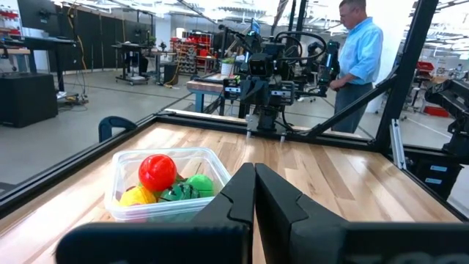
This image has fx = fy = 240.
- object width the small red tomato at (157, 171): 5 centimetres
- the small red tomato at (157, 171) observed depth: 33 centimetres
